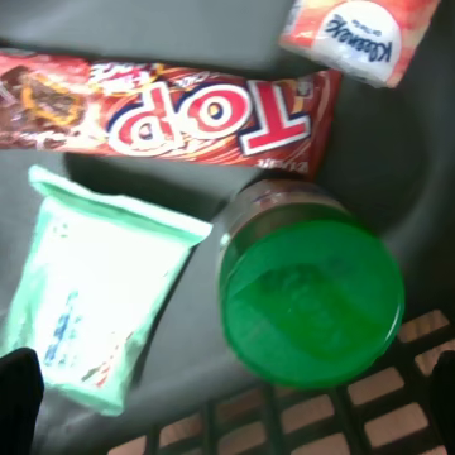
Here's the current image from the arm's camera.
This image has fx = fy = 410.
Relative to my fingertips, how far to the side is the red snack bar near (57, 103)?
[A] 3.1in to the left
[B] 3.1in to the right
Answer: [A]
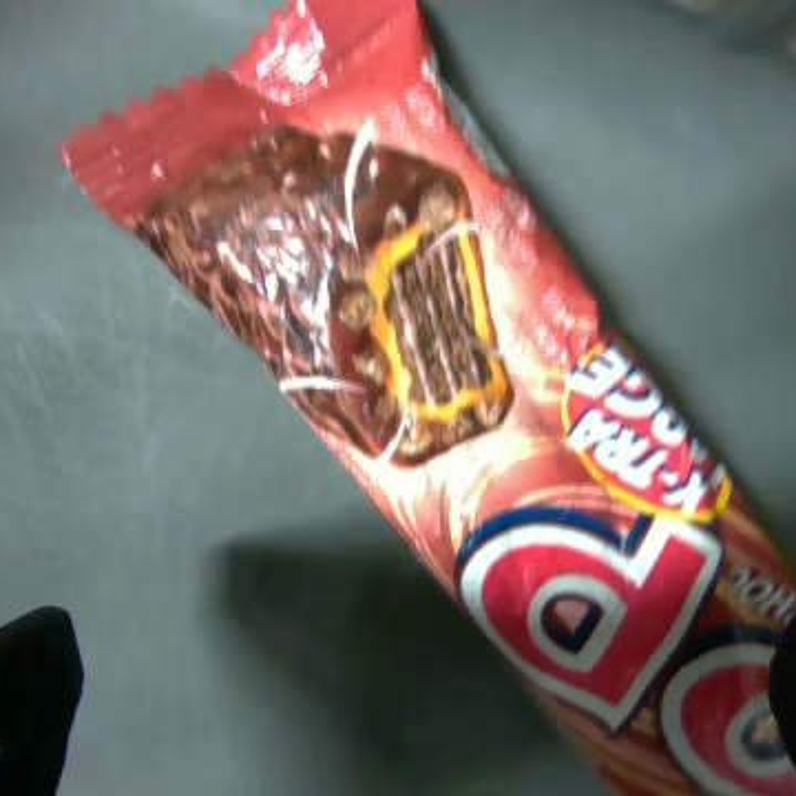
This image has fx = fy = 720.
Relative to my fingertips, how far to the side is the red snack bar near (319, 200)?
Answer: 0.5in to the left
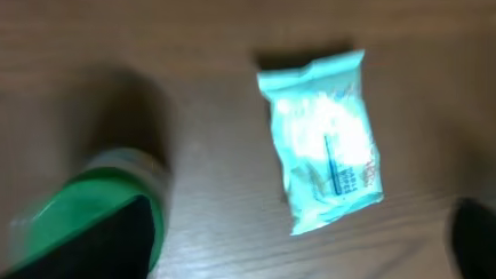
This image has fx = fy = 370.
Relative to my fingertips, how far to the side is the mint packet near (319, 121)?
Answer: 0.6in to the right
